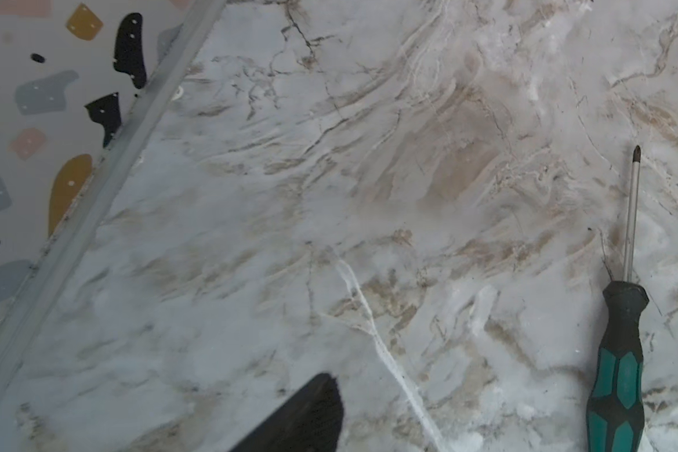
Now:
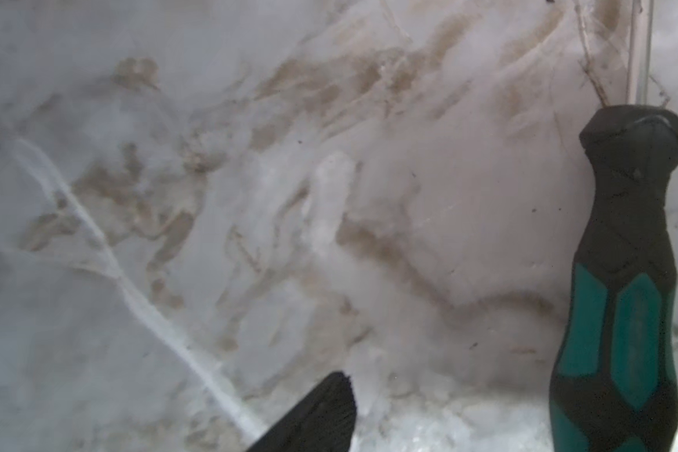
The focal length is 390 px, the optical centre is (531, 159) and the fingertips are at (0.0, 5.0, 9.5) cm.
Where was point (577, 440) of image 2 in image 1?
[601, 424]
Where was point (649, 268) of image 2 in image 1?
[632, 350]
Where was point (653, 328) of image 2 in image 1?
[634, 376]
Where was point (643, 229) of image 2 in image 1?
[630, 334]
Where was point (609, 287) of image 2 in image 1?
[616, 356]
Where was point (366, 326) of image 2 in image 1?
[494, 375]
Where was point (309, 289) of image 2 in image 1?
[468, 352]
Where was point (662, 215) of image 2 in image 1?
[637, 331]
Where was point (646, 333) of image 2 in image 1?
[632, 378]
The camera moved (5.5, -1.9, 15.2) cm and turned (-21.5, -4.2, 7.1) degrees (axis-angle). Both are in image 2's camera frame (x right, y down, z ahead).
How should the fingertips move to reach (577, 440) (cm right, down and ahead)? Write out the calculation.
Same point in image 1: (601, 424)
Lens distortion: small, but non-square pixels can throw off triangulation
Estimated depth ≈ 9.0 cm
Right of the camera ≈ 1.1 cm
Down from the camera ≈ 6.0 cm
From the fingertips = (right, down, depth) − fingertips = (1.1, 6.0, 9.0) − (0.0, 5.0, 9.5) = (1.1, 1.0, -0.5) cm
Is that point where the fingertips would close? yes
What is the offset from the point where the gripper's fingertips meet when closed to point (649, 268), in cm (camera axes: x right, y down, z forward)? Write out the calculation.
Same point in image 1: (632, 350)
Lens distortion: small, but non-square pixels can throw off triangulation
Estimated depth ≈ 9.3 cm
Right of the camera ≈ 2.8 cm
Down from the camera ≈ 2.4 cm
From the fingertips = (right, down, depth) − fingertips = (2.8, 2.4, 9.3) − (0.0, 5.0, 9.5) = (2.8, -2.6, -0.2) cm
Is that point where the fingertips would close? no
